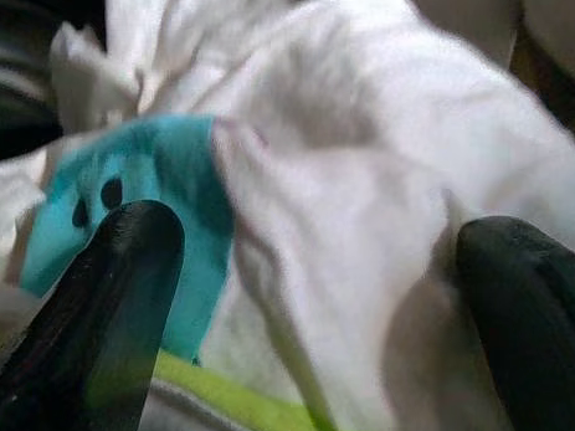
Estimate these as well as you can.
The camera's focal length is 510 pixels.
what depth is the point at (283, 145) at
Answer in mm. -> Maybe 147 millimetres.
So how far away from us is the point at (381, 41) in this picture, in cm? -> It's about 14.2 centimetres away.
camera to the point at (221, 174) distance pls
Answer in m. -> Its depth is about 0.110 metres.
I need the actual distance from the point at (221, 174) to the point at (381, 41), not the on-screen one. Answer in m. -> roughly 0.066 metres
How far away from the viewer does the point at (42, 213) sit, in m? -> 0.156 metres, roughly.
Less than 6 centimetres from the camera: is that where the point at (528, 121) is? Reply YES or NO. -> NO
